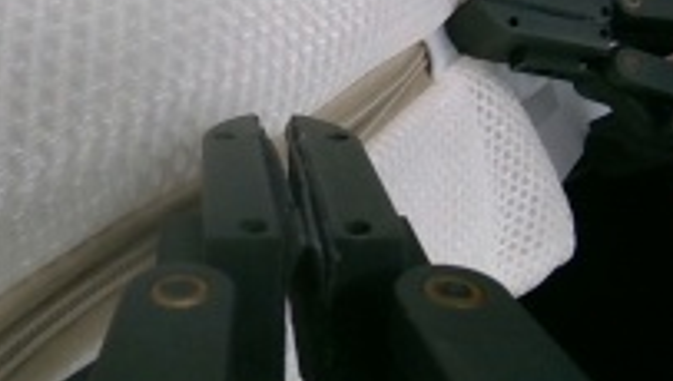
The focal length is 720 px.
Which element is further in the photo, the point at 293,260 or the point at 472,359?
the point at 293,260

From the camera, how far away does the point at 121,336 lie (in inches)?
2.45

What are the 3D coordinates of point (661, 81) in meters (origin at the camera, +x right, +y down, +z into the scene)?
(0.088, -0.031, 0.216)

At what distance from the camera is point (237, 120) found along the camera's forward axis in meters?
0.112

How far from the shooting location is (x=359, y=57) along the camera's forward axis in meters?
0.172

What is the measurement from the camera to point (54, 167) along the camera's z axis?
0.100 m

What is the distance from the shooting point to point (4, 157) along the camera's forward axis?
0.100 metres

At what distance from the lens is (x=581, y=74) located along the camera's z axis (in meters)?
0.220

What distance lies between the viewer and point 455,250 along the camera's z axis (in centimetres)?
20.2

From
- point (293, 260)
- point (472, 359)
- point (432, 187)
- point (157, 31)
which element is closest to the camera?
point (472, 359)

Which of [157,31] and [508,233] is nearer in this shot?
[157,31]

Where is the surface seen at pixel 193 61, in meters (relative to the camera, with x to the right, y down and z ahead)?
(-0.025, -0.022, 0.122)

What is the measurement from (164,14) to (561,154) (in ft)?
0.726

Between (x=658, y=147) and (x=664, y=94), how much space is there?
0.058 ft

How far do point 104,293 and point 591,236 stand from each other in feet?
0.990

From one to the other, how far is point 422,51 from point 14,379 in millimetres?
144

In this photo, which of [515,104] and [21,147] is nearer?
[21,147]

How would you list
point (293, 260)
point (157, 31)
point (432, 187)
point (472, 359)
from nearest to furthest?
point (472, 359)
point (293, 260)
point (157, 31)
point (432, 187)

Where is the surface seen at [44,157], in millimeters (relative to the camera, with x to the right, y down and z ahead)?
(-45, -5, 105)

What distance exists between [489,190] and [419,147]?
0.037 meters

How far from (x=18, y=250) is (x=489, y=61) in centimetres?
16.6

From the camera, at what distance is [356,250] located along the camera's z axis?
0.258ft

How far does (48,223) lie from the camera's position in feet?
0.295
